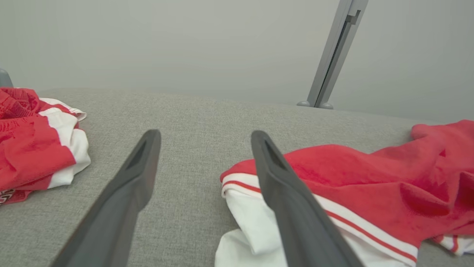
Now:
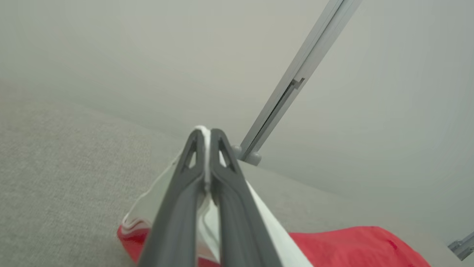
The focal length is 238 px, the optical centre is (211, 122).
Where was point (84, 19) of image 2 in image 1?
[137, 25]
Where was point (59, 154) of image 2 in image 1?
[156, 123]
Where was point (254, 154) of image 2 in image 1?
[324, 105]
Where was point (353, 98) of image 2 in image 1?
[423, 15]
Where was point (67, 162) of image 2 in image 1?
[163, 127]
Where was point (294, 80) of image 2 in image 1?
[349, 16]
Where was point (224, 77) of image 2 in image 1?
[273, 37]
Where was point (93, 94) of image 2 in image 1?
[161, 89]
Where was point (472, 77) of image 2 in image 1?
out of view
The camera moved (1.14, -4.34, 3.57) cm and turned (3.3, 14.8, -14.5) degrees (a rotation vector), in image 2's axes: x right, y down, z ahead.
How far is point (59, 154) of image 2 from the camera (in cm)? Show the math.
Same point in image 1: (156, 123)
Lens distortion: small
Without the rotation = (156, 123) rotated by (-3.3, -14.8, 14.5) degrees = (86, 114)
Shift in y = 114 - 154 = -40 px
Pixels from centre = 114 - 122 = -8 px
Depth = (focal length * move down - pixels from centre * move ahead) / shift = (238 * (-4.34) - (-8) * 3.57) / (-40) = (-1032.92 - (-28.56)) / (-40) = -1004.36 / (-40) = 25.1 cm
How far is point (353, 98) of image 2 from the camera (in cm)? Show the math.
Same point in image 1: (423, 15)
Lens distortion: too large to triangulate
Depth ≈ 66.1 cm
